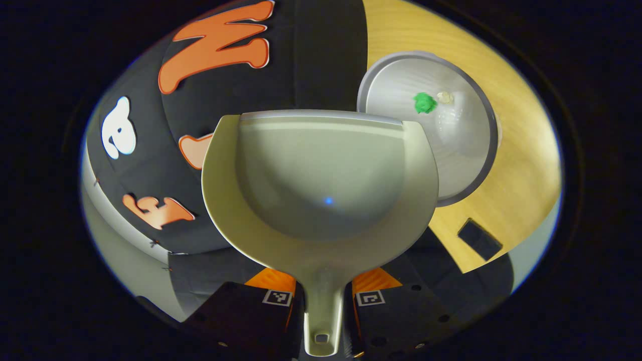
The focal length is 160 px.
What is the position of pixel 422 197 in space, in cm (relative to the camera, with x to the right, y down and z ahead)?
(8.7, 1.4, 11.7)

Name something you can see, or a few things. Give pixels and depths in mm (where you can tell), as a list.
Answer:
- green paper wad (425, 103)
- white paper wad (444, 98)
- white garbage bin (471, 166)
- dustpan (321, 180): 149 mm

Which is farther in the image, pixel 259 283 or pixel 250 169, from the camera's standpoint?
pixel 250 169

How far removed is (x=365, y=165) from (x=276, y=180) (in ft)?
0.283

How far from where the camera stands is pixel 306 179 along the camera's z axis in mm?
149

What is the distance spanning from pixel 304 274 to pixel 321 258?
22 millimetres

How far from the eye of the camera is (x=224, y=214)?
0.110 meters

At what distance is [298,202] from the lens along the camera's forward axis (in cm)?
14.9

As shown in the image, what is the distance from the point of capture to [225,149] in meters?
0.133

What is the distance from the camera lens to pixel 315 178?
14.9cm

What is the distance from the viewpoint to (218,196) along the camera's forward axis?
0.114m

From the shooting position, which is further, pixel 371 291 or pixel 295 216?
pixel 295 216

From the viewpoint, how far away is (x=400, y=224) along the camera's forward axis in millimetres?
118

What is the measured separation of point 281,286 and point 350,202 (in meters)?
0.102

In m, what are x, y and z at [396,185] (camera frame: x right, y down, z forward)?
(0.076, 0.003, 0.147)

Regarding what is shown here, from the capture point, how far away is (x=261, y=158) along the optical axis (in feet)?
0.484

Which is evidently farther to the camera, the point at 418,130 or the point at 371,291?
the point at 418,130

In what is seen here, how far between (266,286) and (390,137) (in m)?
0.177
